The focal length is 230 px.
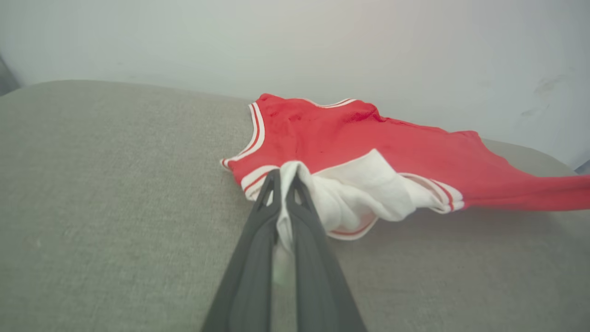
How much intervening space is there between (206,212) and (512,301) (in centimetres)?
29.4

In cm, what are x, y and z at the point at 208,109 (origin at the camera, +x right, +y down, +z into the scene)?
(-12.5, -7.1, 32.8)

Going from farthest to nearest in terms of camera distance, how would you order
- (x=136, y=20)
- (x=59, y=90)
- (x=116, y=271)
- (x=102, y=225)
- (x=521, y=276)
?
(x=136, y=20) > (x=59, y=90) > (x=521, y=276) > (x=102, y=225) > (x=116, y=271)

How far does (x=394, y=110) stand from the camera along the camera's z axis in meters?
0.620

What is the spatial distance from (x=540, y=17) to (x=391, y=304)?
71.3 cm

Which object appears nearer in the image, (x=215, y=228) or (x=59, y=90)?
(x=215, y=228)

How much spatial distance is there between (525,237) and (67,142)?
0.527 m

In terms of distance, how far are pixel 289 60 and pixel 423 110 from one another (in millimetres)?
398

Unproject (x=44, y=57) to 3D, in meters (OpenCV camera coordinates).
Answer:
(-0.589, -0.237, 0.496)

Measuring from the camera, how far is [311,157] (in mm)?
264

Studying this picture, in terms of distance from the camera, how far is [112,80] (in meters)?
0.539

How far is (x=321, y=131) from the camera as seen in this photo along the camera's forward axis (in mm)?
315

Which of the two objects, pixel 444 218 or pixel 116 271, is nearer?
pixel 116 271

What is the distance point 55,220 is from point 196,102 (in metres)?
0.222

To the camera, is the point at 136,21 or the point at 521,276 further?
the point at 136,21

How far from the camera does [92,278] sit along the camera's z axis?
0.147 metres

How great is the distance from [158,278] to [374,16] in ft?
1.818

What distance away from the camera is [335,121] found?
34.6 centimetres

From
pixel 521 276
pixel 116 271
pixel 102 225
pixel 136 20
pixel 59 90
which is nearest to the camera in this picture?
pixel 116 271

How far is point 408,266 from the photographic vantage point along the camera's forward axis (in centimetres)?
20.1

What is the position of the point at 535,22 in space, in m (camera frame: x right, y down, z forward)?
(0.552, -0.310, 0.477)

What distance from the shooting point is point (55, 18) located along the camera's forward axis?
0.440 metres

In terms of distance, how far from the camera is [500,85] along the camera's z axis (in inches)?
22.84
